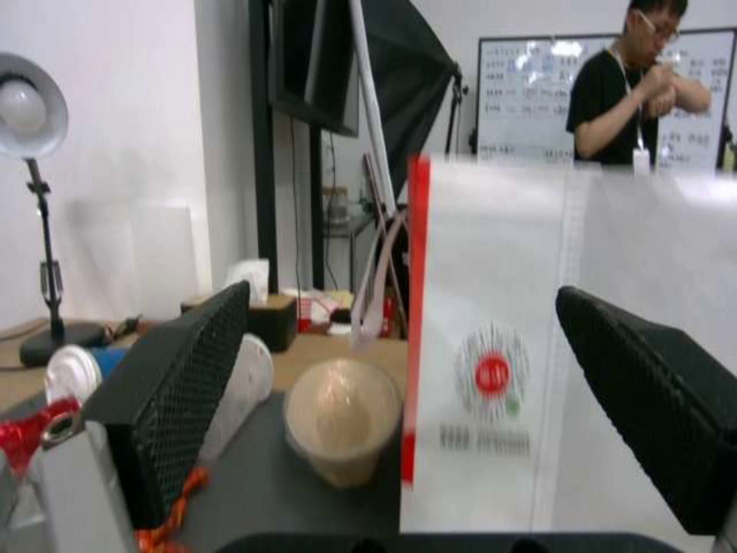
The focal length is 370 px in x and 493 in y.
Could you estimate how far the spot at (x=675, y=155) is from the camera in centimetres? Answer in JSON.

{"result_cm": 246.0}

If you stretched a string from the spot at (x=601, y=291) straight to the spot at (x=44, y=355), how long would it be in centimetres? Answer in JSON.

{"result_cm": 94.3}

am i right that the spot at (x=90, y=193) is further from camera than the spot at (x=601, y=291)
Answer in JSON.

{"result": true}

